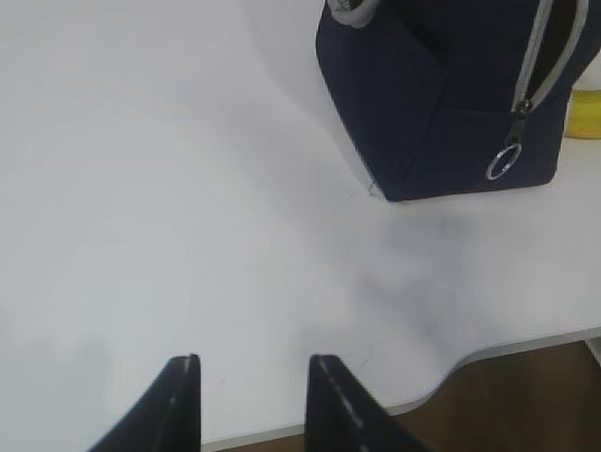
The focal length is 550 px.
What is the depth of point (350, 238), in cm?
44.2
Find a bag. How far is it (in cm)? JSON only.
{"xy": [423, 100], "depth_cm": 38.7}
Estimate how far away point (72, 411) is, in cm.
35.5
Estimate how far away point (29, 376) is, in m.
0.37
